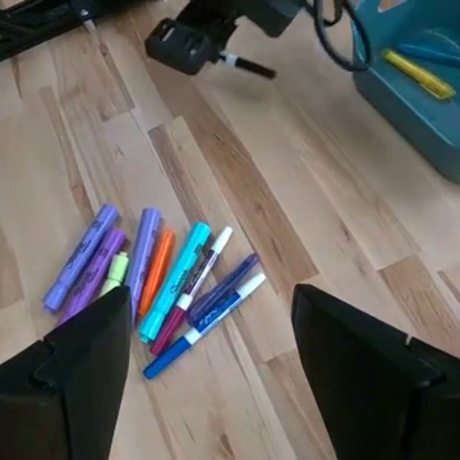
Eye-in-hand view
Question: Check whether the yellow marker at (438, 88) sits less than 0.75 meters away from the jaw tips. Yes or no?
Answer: yes

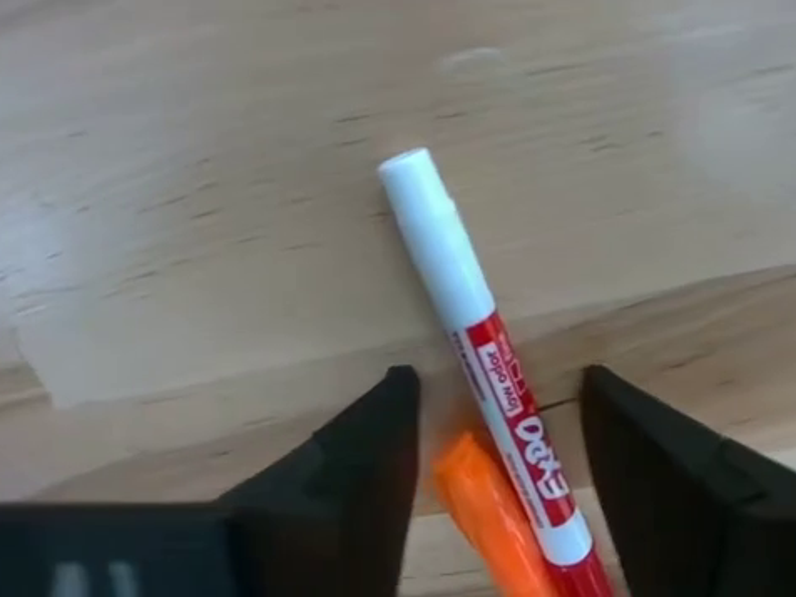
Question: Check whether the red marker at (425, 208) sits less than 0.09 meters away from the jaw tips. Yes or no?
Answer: yes

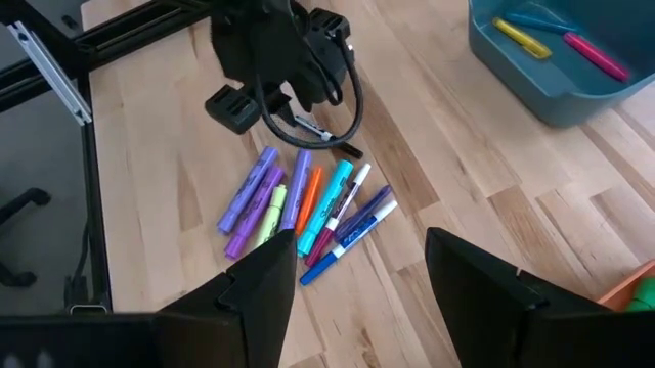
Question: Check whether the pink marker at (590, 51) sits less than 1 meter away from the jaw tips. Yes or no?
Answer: yes

